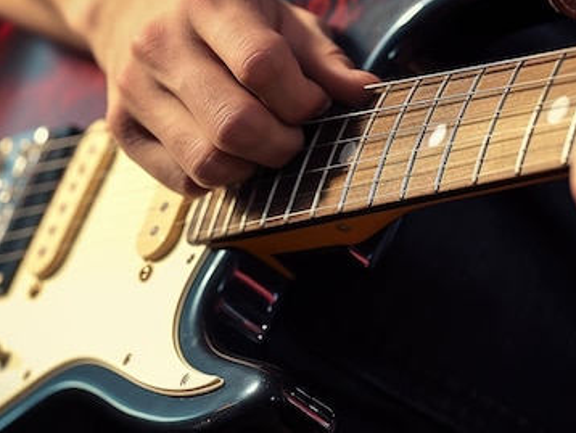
the single-coil pickup at (71,202) camera depth:
72 cm
